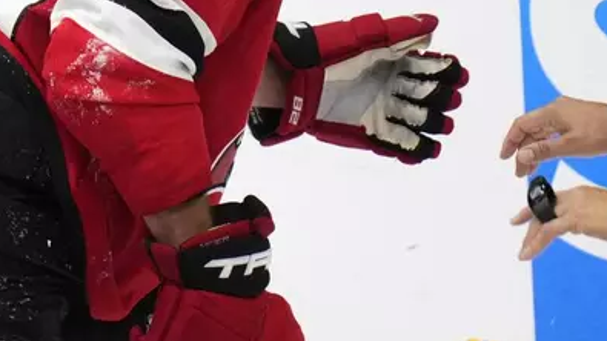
- How far off is the hockey glove with 28 print from whoever took this picture?
[1] 35 centimeters
[2] 164 centimeters
[3] 76 centimeters
[4] 353 centimeters
- [4]
- Before I do anything, I need to know how wide the hockey glove with 28 print is.
[1] 5 centimeters
[2] 42 centimeters
[3] 20 centimeters
[4] 10 centimeters
- [3]
